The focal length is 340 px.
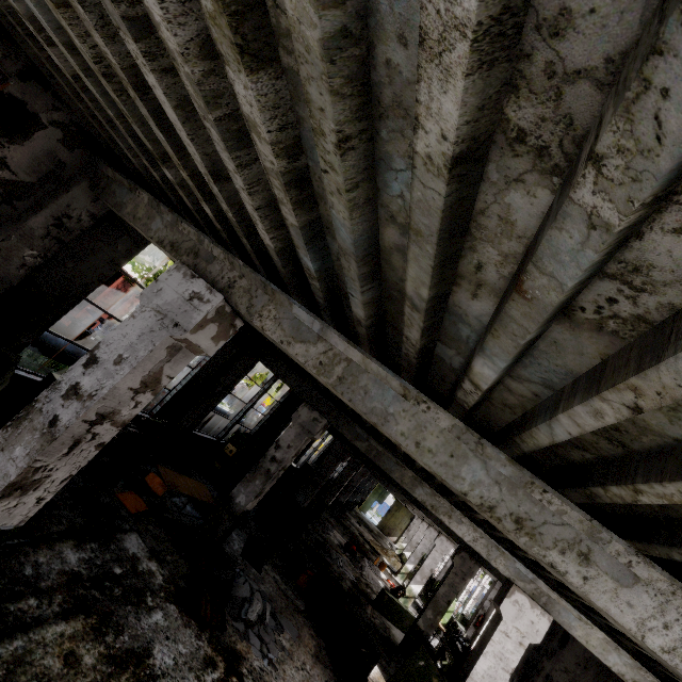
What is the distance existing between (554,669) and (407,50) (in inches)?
585

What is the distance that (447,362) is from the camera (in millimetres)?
2793

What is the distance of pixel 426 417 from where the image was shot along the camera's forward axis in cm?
272

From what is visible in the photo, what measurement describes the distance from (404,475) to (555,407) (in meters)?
6.76

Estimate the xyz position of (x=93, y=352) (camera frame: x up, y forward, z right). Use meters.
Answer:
(-0.11, 3.41, -2.48)

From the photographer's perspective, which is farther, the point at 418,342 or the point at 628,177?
the point at 418,342

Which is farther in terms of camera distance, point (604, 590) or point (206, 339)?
point (206, 339)

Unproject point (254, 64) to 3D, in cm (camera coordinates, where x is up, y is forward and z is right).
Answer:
(121, 149, -38)

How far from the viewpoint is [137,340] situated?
11.1ft

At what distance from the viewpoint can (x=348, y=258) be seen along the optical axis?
218cm

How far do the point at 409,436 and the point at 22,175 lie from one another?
569 centimetres

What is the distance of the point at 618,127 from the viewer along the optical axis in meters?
0.76

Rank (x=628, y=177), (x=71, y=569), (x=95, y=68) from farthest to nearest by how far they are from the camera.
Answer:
(x=71, y=569), (x=95, y=68), (x=628, y=177)

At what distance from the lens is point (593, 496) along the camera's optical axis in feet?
7.83

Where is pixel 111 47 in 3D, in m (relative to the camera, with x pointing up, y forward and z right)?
(1.97, 2.29, -1.54)

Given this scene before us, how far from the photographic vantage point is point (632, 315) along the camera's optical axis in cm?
129

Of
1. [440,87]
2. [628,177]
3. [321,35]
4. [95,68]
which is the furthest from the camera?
[95,68]

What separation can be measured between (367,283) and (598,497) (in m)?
2.16

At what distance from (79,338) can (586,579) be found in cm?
1149

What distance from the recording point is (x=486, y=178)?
1.28 m

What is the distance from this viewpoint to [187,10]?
1.62m

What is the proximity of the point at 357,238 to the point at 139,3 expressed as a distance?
1.73 metres

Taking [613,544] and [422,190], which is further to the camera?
[613,544]
